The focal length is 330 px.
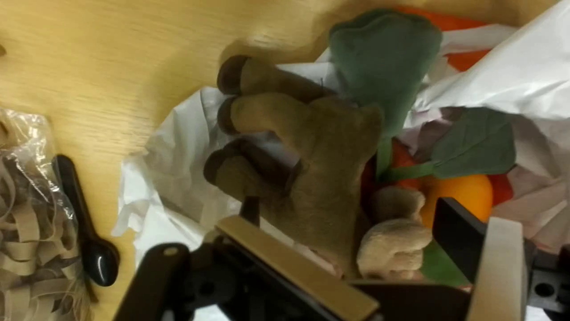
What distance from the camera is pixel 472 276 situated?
0.132 metres

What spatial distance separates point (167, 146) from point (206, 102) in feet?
0.157

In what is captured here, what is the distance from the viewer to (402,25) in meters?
0.201

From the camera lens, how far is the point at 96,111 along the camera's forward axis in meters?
0.267

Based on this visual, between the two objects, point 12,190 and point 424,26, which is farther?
point 12,190

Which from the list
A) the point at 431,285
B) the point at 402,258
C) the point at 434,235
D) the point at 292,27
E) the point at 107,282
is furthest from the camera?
the point at 107,282

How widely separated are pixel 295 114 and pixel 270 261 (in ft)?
0.377

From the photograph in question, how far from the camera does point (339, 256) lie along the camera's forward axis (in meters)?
0.205

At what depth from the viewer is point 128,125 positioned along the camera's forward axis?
27.7cm

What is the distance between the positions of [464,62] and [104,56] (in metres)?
0.271

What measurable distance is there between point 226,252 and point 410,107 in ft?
0.550

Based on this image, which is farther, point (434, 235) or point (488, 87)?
point (488, 87)

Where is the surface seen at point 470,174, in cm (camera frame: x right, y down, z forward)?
(14.2, 0.9, 25.1)

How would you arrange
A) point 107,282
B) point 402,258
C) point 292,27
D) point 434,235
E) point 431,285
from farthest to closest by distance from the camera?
1. point 107,282
2. point 292,27
3. point 402,258
4. point 434,235
5. point 431,285

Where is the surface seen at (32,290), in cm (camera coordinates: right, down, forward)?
(-23.5, 11.9, 30.4)

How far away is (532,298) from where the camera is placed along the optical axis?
0.080 m

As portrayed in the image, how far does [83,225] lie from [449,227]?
1.099ft

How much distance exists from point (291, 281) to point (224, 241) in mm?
35

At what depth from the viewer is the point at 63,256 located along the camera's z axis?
326mm

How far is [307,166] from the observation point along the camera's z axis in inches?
7.66

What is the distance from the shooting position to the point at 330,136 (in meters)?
0.185

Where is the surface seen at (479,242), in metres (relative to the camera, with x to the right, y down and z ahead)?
(0.075, 0.031, 0.127)
